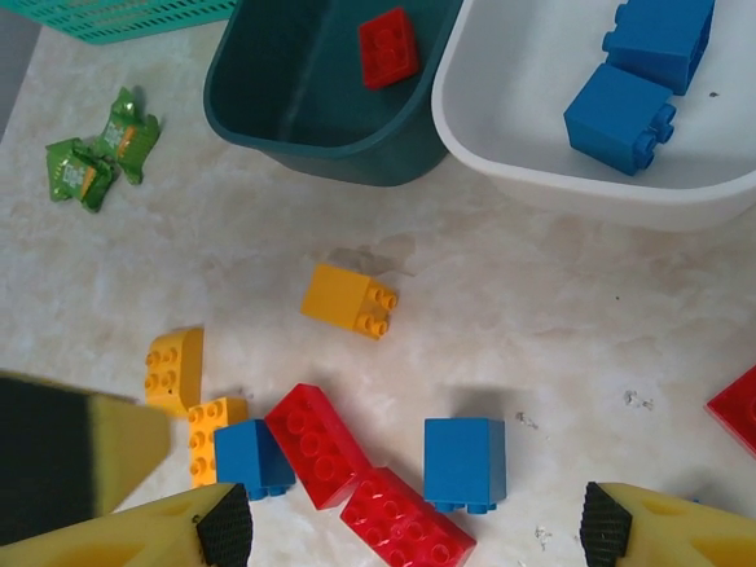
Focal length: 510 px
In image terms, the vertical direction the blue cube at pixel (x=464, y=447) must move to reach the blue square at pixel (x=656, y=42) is up.
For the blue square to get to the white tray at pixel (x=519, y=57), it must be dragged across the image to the left.
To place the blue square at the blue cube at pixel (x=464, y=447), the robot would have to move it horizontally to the left in the image.
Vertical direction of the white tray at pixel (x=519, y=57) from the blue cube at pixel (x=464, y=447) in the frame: up
